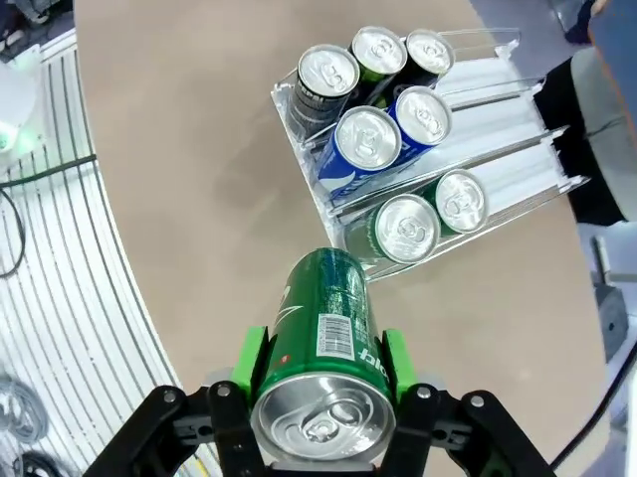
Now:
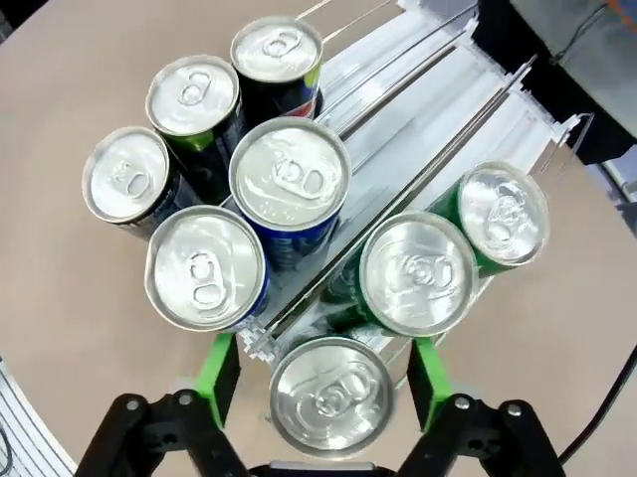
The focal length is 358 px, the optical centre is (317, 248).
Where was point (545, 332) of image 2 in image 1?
[501, 303]
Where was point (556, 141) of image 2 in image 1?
[559, 186]
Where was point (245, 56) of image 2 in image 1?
[413, 45]
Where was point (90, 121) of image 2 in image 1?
[256, 19]
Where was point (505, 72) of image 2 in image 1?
[545, 127]
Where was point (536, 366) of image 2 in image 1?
[487, 323]
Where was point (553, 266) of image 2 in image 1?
[522, 264]
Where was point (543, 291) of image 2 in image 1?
[509, 276]
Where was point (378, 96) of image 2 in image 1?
[457, 103]
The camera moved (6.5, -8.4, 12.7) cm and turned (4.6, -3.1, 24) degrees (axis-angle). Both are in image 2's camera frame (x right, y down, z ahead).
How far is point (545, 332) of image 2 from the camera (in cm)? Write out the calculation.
Same point in image 1: (501, 303)
Lens distortion: too large to triangulate
Depth by eye ≈ 28.4 cm
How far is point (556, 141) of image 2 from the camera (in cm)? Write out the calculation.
Same point in image 1: (559, 186)
Lens distortion: too large to triangulate
Depth by eye ≈ 31.8 cm
